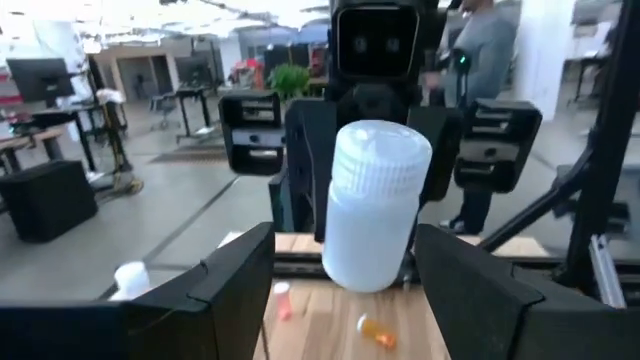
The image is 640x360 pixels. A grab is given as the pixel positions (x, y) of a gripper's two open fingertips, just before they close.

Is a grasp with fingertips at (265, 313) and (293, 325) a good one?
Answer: No

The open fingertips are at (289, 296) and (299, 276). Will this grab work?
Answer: No

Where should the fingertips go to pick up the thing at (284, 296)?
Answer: [[274, 296], [296, 305]]

